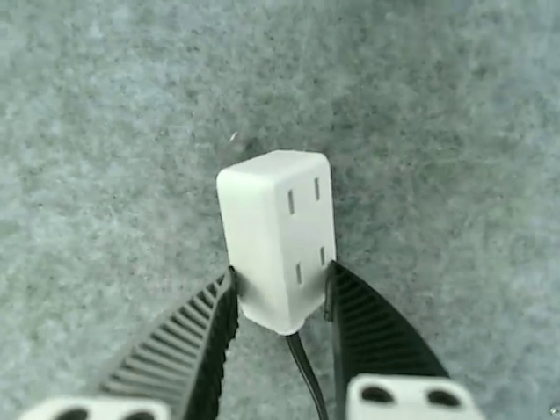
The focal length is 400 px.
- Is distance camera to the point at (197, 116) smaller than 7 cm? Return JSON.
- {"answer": false}
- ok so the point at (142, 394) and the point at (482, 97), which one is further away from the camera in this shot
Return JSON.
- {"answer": "point at (482, 97)"}
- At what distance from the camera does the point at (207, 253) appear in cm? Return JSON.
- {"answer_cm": 12.5}
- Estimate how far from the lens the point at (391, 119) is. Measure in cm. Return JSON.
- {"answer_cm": 12.0}
